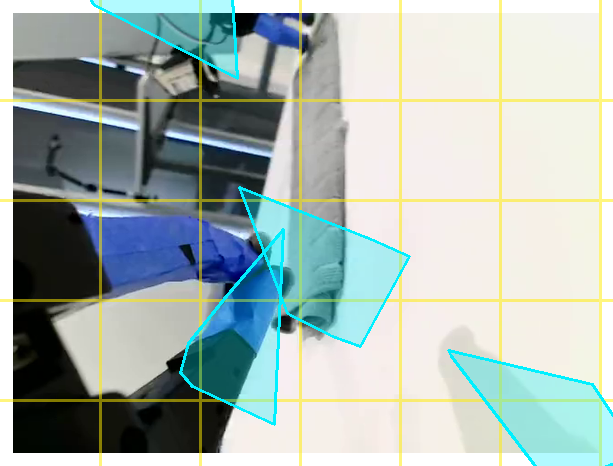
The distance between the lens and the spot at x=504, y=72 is 15.2 cm.
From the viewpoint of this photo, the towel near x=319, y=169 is 33.5 cm away.
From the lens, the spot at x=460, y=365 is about 14.5 cm away.
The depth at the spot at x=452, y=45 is 18.7 cm.
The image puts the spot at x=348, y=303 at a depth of 24.9 cm.
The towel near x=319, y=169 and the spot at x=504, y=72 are 19.4 cm apart.
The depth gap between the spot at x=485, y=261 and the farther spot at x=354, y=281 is 10.4 cm.
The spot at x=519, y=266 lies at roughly 12.8 cm from the camera.
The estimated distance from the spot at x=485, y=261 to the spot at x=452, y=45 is 10.4 cm.
